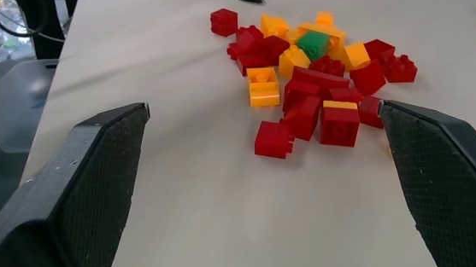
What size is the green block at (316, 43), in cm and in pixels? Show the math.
Actual size ~ 3.5 cm
Edge pixels: (307, 33), (325, 54)
Apparent size = sqrt((325 - 307)**2 + (54 - 33)**2) = 28 px
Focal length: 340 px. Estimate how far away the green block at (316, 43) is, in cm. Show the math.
Depth = focal length * actual size / apparent size = 340 * 3.5 / 28 = 42.5 cm
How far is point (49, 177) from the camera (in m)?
0.06
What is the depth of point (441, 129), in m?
0.07
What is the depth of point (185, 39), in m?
0.48
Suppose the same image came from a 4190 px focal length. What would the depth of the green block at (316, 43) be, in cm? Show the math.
Depth = focal length * actual size / apparent size = 4190 * 3.5 / 28 = 523.8 cm
